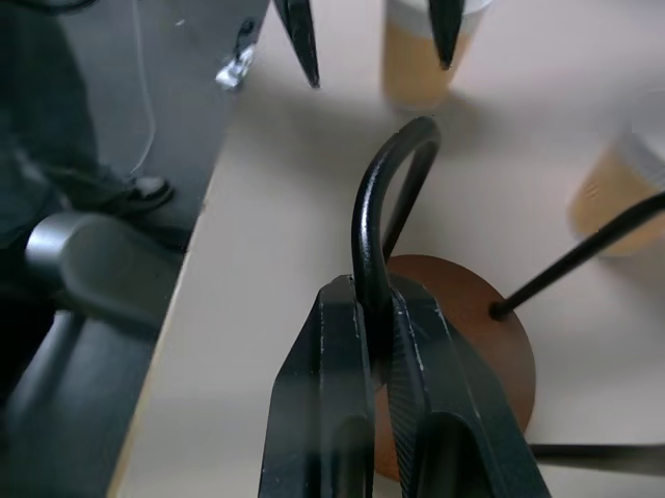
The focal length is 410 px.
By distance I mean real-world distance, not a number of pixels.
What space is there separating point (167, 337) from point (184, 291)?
26mm

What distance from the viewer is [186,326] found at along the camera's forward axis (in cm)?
21.2

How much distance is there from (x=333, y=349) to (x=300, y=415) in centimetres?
1.2

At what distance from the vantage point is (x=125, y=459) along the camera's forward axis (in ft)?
0.601

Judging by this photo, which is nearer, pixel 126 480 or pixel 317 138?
pixel 126 480

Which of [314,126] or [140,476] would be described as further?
[314,126]

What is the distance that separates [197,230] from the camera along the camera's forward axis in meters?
0.237

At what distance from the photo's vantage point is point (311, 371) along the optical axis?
65mm

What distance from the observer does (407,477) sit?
6.9 cm

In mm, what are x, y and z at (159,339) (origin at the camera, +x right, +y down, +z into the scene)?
(-86, 47, 209)

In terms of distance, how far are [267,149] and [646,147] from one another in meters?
0.214

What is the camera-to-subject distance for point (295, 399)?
0.062m

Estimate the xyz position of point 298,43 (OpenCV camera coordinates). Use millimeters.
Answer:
(-11, -79, 156)

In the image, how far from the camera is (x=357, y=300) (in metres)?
0.079

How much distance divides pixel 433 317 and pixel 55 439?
0.915 m

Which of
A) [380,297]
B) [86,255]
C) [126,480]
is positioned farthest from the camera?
[86,255]

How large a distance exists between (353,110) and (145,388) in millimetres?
222

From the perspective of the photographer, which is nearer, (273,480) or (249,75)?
(273,480)

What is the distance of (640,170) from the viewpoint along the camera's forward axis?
21.7 centimetres

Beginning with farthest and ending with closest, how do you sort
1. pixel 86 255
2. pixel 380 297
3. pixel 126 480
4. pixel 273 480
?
1. pixel 86 255
2. pixel 126 480
3. pixel 380 297
4. pixel 273 480

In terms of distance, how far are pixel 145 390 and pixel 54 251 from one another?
252 millimetres

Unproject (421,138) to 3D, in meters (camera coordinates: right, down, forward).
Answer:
(0.021, -0.025, 0.093)

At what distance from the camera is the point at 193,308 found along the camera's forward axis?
0.708 feet
